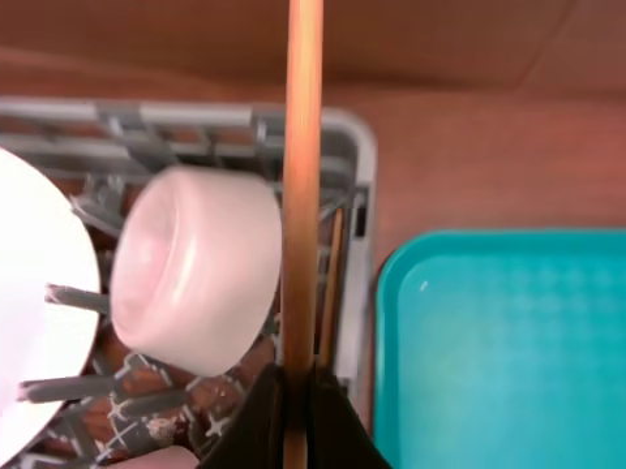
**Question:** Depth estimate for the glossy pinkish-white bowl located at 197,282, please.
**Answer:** That's 18.7 cm.

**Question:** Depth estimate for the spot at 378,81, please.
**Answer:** That's 34.9 cm.

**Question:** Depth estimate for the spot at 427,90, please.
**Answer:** That's 34.6 cm.

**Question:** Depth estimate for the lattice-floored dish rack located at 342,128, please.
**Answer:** That's 22.7 cm.

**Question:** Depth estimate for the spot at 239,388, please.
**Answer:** That's 28.2 cm.

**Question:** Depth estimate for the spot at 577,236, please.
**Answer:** That's 28.8 cm.

